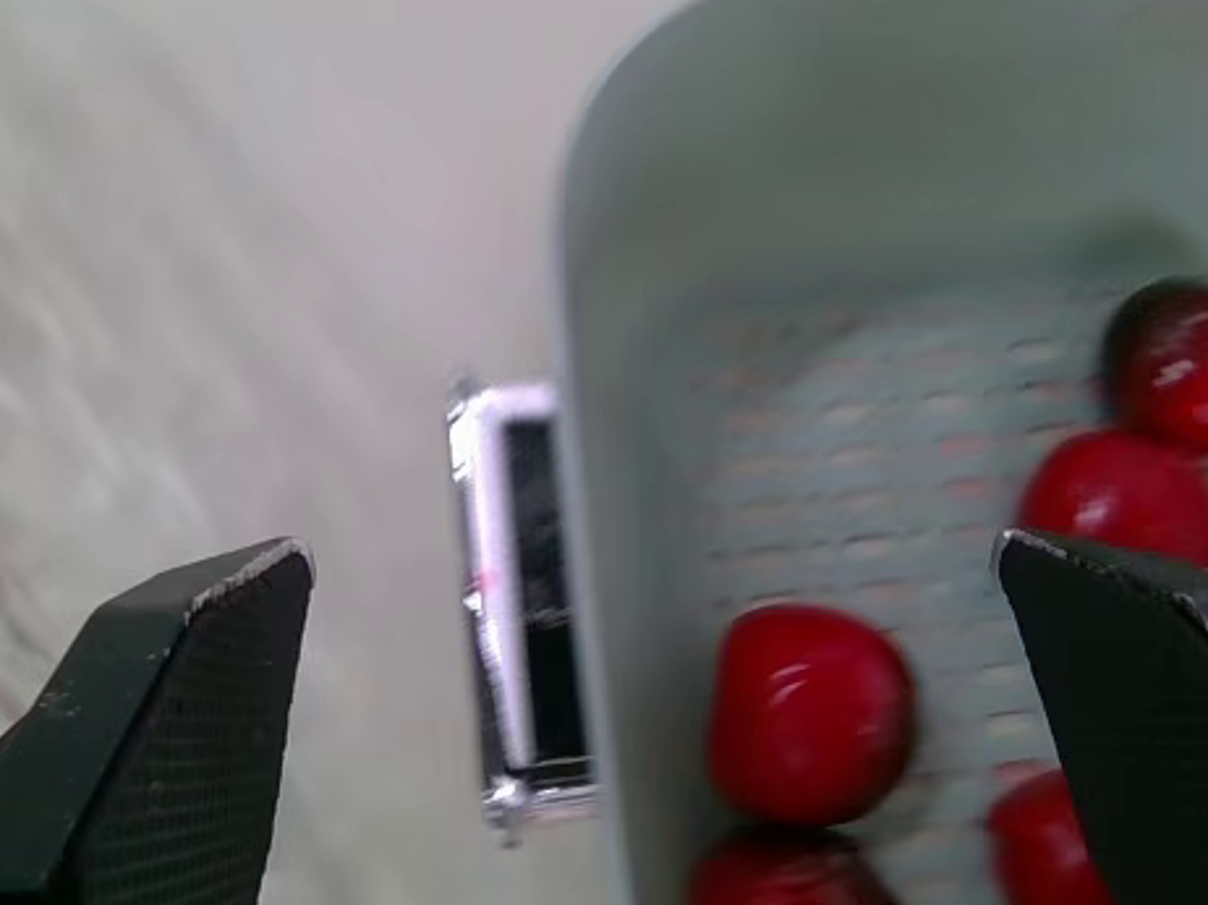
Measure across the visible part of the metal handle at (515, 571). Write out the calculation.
Real span ≈ 4.7 cm
Opposite edges: (497, 387), (540, 819)
Apparent span = √((540 - 497)² + (819 - 387)²) = 434 px
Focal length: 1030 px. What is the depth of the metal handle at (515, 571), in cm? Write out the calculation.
Depth = focal length × real span / apparent span = 1030 × 4.7 / 434 = 11.2 cm
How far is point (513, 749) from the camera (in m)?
0.107
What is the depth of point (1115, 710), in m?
0.082
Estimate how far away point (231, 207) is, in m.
0.176
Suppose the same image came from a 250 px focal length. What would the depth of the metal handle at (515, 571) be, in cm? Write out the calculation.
Depth = focal length × real span / apparent span = 250 × 4.7 / 434 = 2.7 cm
